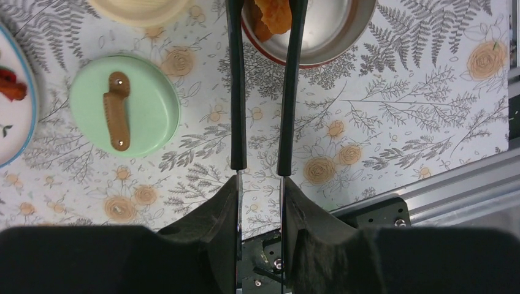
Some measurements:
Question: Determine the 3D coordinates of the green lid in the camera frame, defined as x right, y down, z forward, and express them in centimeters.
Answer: [-11.0, -5.0, 26.5]

